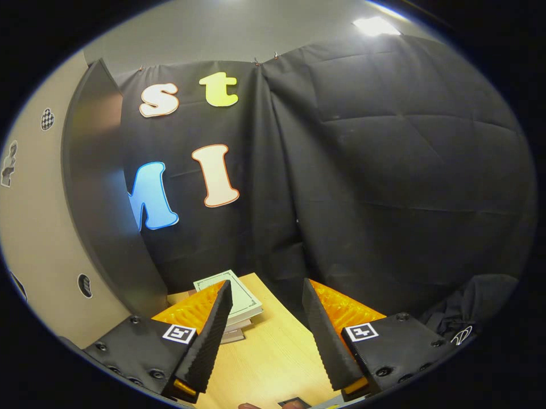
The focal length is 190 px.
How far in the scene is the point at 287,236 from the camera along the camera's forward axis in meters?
0.83

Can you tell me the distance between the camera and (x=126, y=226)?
0.35 metres

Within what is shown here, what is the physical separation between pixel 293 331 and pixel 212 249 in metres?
0.51

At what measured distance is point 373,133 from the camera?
1.642 feet

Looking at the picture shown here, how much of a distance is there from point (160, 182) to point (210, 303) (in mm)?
657

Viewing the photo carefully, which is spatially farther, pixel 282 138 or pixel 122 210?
pixel 282 138

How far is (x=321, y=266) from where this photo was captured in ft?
2.41

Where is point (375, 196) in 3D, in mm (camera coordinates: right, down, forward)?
(346, -33, 549)

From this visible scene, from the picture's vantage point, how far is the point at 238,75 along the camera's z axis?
756mm

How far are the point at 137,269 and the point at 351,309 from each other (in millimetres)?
472

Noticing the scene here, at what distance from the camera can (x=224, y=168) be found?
75.8 cm

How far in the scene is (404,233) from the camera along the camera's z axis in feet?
1.62

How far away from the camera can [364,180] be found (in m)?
0.56

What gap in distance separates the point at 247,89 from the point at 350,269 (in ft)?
3.59

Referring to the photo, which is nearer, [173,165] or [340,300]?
[340,300]

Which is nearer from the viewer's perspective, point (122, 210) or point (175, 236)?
point (122, 210)

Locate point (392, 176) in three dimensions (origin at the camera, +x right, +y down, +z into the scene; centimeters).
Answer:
(38.7, -10.3, 49.5)
